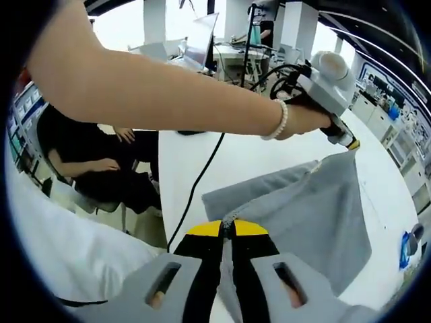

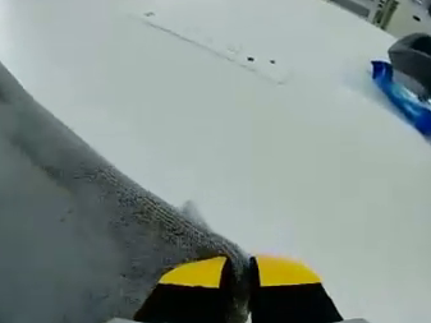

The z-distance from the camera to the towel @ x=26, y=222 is 15.2 cm.
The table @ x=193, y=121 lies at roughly 26.0 cm from the camera.
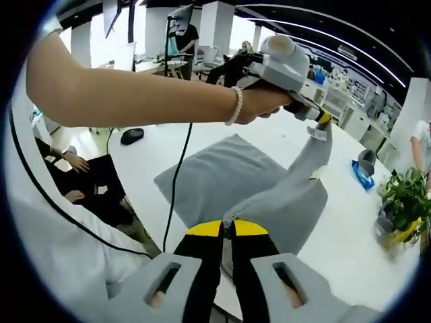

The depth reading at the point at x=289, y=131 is 60.4 cm.
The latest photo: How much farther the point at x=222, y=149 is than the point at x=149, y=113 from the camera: 33.2 cm.
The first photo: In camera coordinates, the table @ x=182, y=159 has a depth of 34.2 cm.
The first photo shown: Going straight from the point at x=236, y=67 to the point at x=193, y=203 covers 276.9 cm.
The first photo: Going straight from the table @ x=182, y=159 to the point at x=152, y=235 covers 89.5 cm.
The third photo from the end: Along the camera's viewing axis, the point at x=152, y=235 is 86.2 cm out.
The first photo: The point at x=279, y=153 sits 36.9 cm from the camera.
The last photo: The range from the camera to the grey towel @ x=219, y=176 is 38.8 cm.
